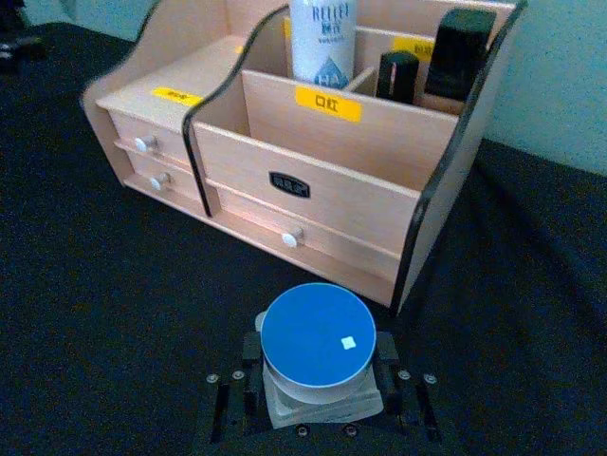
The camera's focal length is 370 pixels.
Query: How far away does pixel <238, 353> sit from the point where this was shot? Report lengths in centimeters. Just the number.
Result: 23.1
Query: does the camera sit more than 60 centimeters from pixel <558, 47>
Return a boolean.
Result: false
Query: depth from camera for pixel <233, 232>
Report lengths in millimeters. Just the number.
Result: 296
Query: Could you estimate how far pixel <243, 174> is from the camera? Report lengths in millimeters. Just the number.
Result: 255
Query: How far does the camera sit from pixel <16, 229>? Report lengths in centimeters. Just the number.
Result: 32.1
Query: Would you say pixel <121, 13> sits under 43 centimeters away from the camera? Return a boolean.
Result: false
